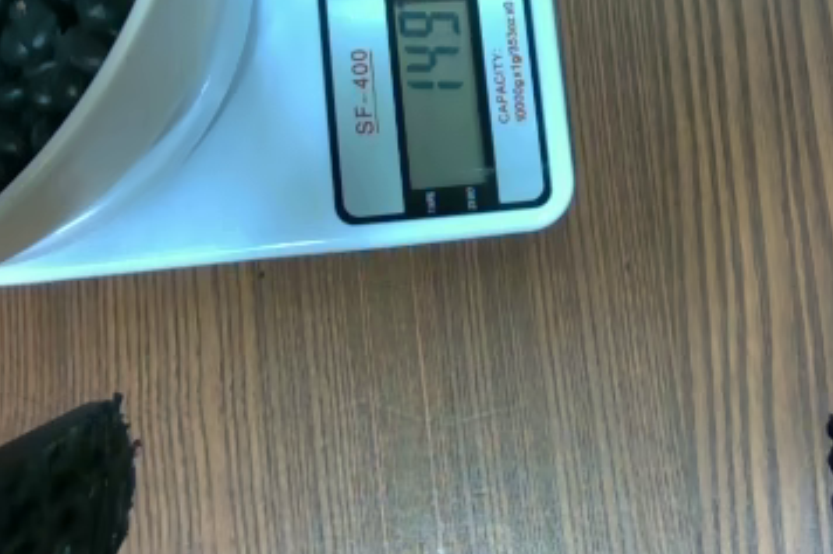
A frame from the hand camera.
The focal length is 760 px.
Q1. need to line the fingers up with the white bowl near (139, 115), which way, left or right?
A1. left

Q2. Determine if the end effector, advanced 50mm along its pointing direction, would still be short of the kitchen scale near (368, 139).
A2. yep

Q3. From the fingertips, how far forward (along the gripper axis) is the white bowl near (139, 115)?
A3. around 5.5cm

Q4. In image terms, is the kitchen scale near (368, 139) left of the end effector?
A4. yep

